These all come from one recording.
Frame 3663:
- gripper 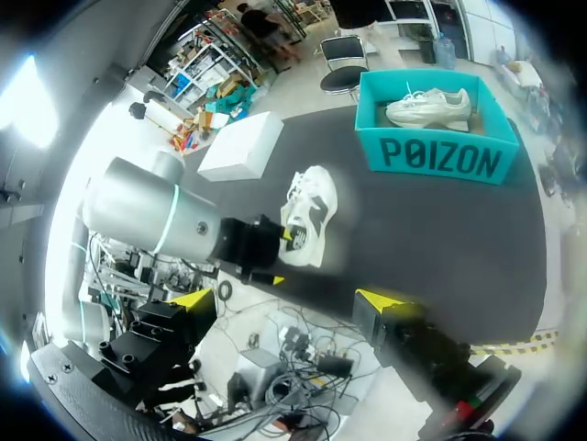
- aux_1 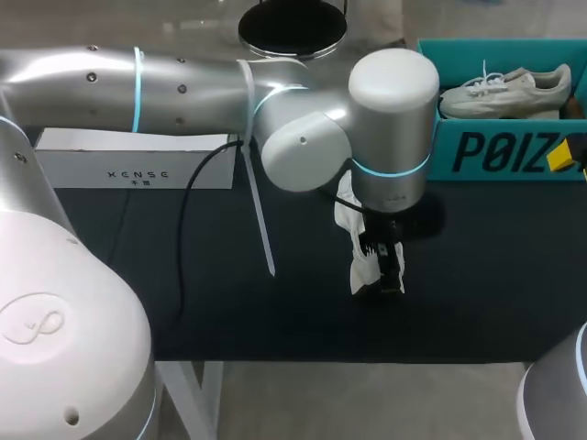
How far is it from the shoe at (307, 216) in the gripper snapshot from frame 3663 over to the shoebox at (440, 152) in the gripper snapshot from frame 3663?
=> 35.4 cm.
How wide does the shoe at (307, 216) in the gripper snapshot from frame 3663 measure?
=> 12.7 cm.
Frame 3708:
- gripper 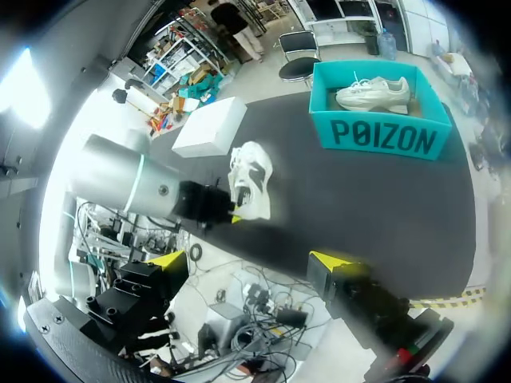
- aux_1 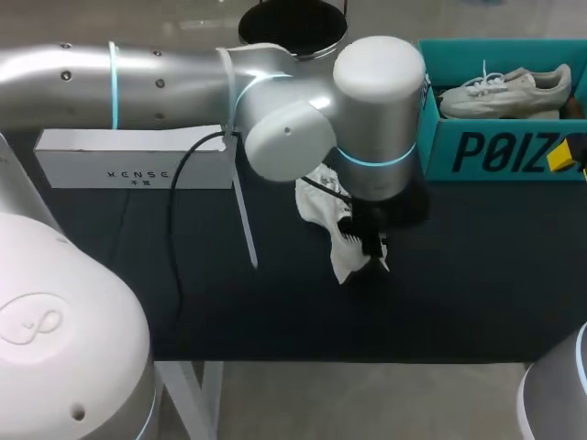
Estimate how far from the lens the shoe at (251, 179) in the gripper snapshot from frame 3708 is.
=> 46.8 cm.
